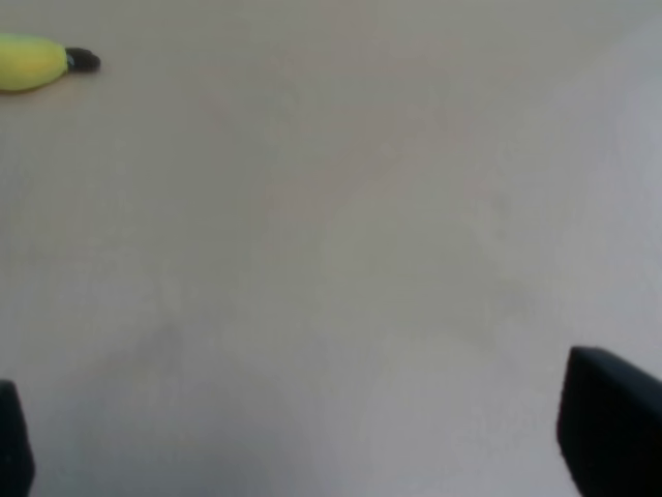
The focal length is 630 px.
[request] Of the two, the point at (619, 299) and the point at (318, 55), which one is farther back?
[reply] point at (318, 55)
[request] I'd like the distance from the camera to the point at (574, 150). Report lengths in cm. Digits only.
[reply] 48.4
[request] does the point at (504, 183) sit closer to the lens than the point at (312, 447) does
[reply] No.
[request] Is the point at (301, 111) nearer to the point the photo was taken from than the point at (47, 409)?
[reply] No.
